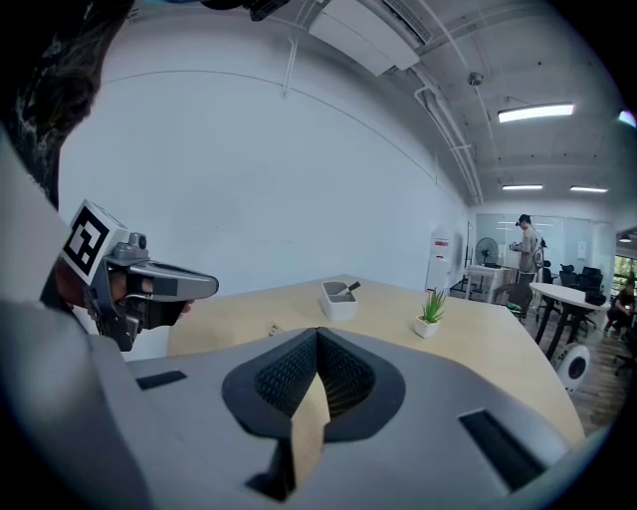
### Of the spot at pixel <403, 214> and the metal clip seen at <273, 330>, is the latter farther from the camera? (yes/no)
No

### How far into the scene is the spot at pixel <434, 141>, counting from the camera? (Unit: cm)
It's about 210.7 cm away.

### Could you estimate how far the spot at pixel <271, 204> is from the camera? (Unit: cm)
84.2 cm.

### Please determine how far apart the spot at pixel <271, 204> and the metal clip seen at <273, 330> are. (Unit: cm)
Estimated: 70.6 cm.

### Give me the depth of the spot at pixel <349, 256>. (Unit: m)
1.180 m.

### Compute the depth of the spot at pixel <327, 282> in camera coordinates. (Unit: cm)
The camera is 54.1 cm from the spot at pixel <327, 282>.

